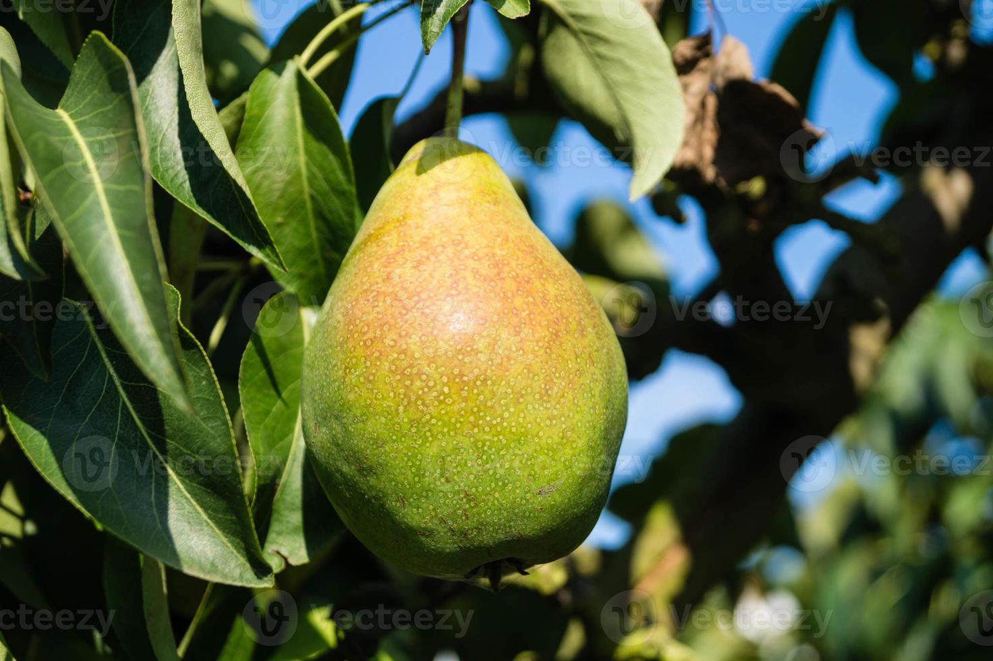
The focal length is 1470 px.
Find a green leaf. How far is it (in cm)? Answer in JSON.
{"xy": [282, 435], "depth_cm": 33.8}
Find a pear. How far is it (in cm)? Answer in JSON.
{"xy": [461, 380], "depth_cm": 29.6}
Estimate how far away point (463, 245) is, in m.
0.317
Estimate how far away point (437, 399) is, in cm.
29.5
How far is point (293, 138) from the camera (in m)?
0.347
